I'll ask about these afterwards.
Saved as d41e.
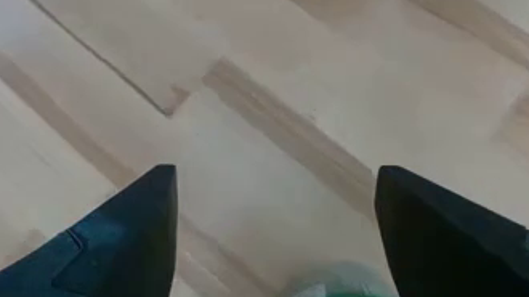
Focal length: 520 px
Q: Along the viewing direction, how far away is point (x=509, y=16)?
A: The camera is 256 mm from point (x=509, y=16).
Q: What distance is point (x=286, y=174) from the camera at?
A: It's roughly 260 mm from the lens.
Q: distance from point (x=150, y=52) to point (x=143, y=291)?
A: 211 mm or so.
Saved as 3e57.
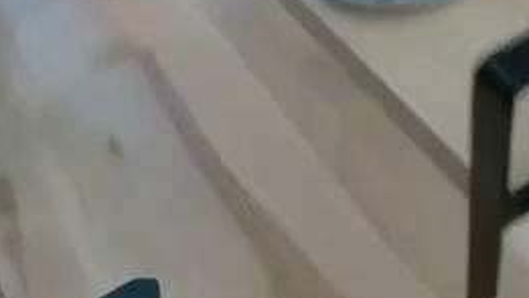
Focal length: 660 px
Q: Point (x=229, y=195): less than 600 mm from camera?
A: yes
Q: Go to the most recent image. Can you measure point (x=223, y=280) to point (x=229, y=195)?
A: Straight line: 51 mm.
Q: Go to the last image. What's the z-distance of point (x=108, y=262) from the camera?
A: It's roughly 332 mm from the lens.
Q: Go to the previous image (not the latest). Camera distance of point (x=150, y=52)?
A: Estimated at 274 mm.
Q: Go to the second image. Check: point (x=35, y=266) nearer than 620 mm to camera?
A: yes
